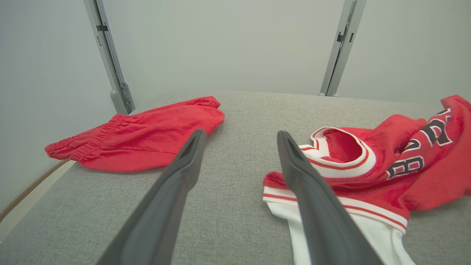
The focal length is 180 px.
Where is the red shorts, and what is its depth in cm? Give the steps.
Location: (143, 129)
Endpoints: (53, 157), (220, 124)
Size in the image = √((220 - 53)² + (157 - 124)²) = 170 px
True size ≈ 28.2 cm
Distance = focal length · true size / size in the image = 180 · 28.2 / 170 = 29.9 cm
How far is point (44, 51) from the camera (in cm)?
47.9
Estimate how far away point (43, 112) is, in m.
0.49
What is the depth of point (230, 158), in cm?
27.0
